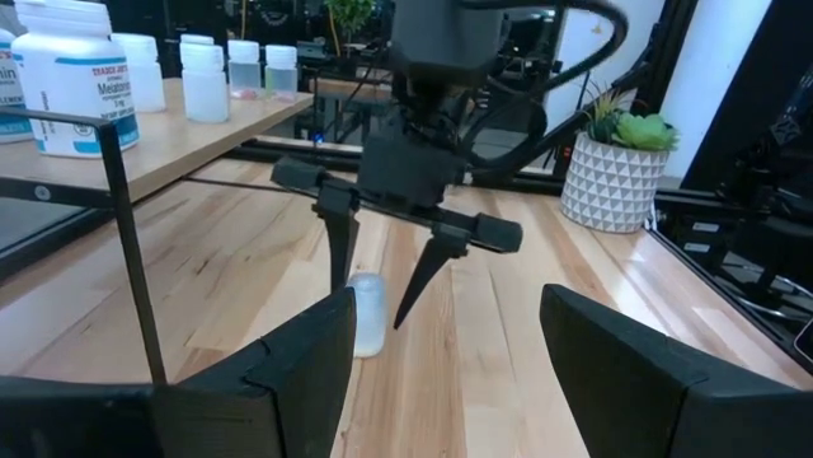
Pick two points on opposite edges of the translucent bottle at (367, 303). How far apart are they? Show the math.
Actual size ≈ 6.8 cm
Edges: (364, 272), (374, 355)
Size in the image = √((374 − 364)² + (355 − 272)²) = 84 px
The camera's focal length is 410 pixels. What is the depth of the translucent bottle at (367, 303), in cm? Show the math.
Depth = focal length × actual size ÷ size in the image = 410 × 6.8 ÷ 84 = 33.2 cm
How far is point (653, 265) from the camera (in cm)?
53.4
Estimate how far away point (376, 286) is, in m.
0.310
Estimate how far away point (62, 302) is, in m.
0.343
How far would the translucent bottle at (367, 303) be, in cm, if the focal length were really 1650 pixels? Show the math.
Depth = focal length × actual size ÷ size in the image = 1650 × 6.8 ÷ 84 = 133.6 cm
